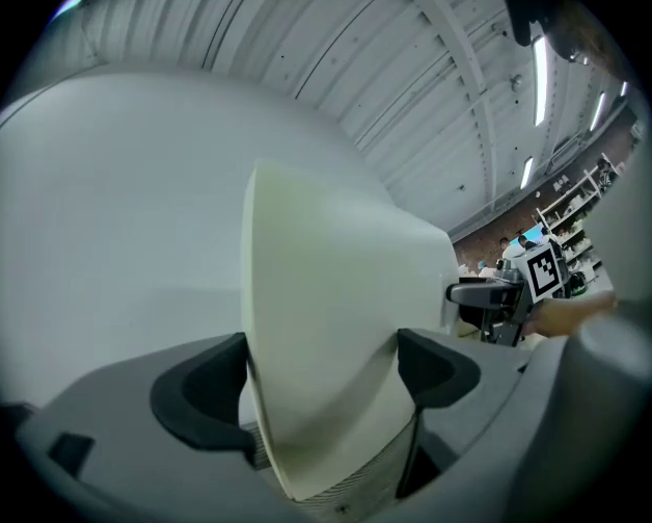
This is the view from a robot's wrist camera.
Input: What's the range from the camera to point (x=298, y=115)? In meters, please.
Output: Looks like 0.75 meters.
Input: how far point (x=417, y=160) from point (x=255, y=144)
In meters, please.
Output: I'd say 2.40 meters.
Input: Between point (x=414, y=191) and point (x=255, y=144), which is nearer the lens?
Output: Point (x=255, y=144) is the nearer one.
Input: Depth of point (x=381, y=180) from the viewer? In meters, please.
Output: 2.14 meters or so.
